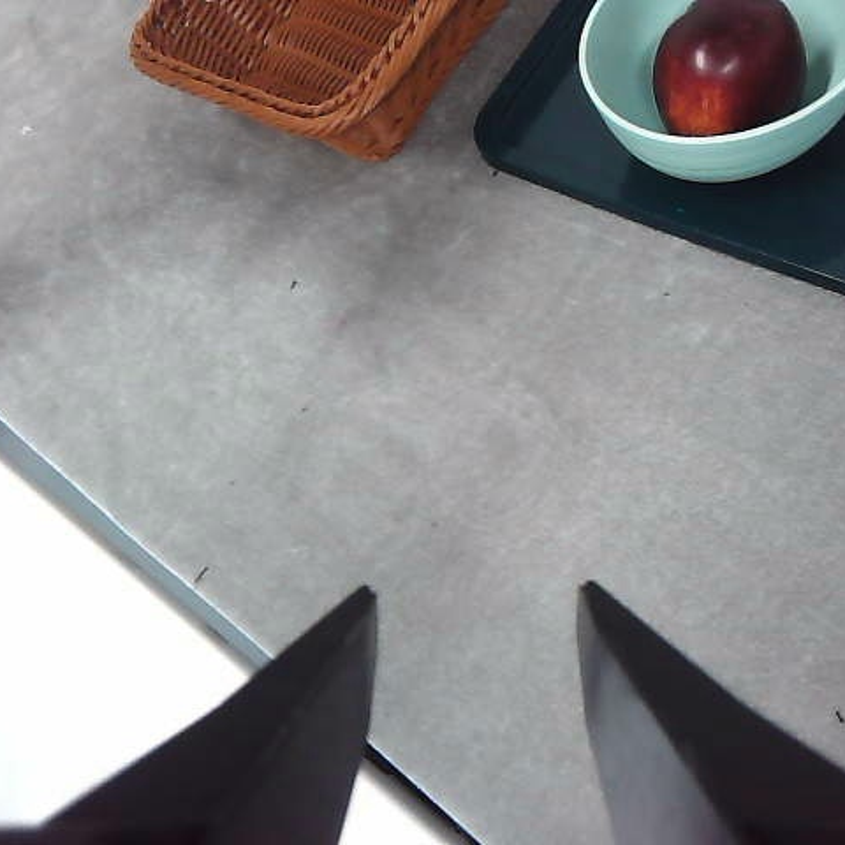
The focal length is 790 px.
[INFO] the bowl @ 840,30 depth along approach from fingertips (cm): 26
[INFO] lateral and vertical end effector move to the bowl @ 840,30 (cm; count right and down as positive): (15, -10)
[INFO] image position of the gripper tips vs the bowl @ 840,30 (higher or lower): lower
